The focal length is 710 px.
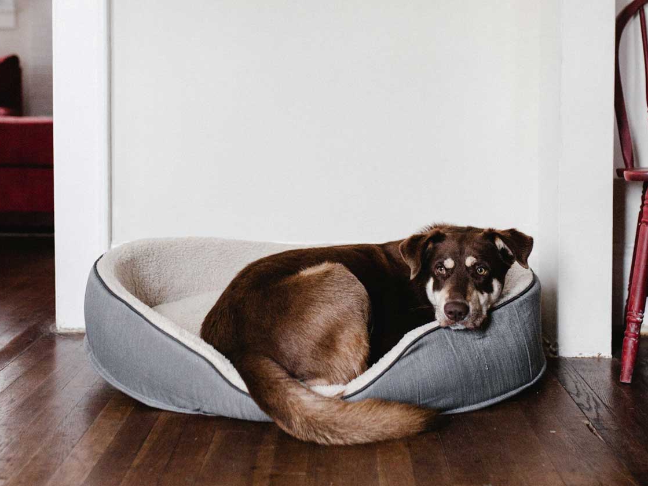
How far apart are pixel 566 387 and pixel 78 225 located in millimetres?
2094

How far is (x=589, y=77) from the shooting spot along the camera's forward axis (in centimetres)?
272

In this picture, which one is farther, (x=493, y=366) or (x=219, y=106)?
(x=219, y=106)

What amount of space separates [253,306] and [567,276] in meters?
1.34

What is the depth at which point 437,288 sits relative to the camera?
229cm

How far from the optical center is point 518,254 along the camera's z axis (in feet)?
7.47

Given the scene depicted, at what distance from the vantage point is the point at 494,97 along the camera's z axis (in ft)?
10.2

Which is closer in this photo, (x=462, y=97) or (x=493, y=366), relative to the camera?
(x=493, y=366)

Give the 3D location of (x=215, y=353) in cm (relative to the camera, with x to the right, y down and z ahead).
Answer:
(-31, 32, 204)

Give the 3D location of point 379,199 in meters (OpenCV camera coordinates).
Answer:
(0.25, -0.19, 3.17)

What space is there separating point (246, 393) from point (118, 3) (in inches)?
75.8

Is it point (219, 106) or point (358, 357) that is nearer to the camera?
point (358, 357)

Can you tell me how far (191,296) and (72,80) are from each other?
1.05 meters

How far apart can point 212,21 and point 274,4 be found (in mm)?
283

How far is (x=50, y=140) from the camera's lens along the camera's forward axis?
531 cm

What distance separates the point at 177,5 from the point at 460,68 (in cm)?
126

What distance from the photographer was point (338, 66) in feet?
10.2

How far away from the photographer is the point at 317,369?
2.08m

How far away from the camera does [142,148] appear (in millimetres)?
3140

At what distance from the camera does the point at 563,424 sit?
2.06m

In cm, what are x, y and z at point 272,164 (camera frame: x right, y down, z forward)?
(-23, -35, 316)

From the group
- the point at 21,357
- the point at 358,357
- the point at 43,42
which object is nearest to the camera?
the point at 358,357

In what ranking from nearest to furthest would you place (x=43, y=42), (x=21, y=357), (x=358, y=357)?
(x=358, y=357)
(x=21, y=357)
(x=43, y=42)
